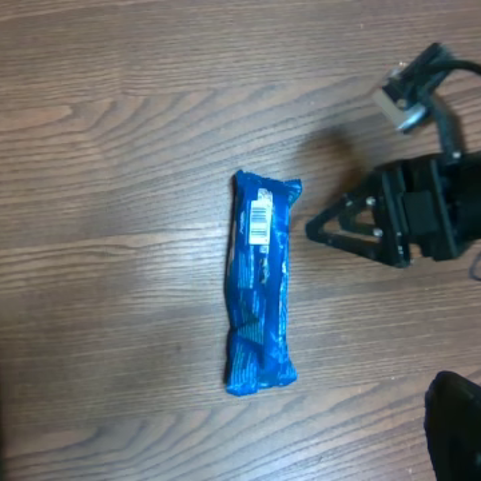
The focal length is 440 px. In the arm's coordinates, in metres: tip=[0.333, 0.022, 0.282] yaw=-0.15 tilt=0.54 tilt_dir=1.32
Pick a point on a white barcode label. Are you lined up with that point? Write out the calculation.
White barcode label: pixel (257, 221)
Spot straight below the gripper: (169, 306)
Gap right in the picture ≈ 0.073 m
Gap up in the picture ≈ 0.074 m
Picture right, in the arm's axes = (cos(yaw), sin(yaw)) = (cos(-0.15), sin(-0.15)) = (0.989, -0.149)
Picture up, in the arm's axes = (-sin(yaw), cos(yaw)) = (0.149, 0.989)
Move = gap right × picture right + gap up × picture up = 0.073 × (0.989, -0.149) + 0.074 × (0.149, 0.989) = (0.083, 0.062) m
Goal = tip + move = (0.333, 0.022) + (0.083, 0.062) = (0.416, 0.084) m
Length of the move = √(0.083² + 0.062²) = 0.104 m
Lined up (within 0.02 m)? 0.104 ≥ 0.02, so no
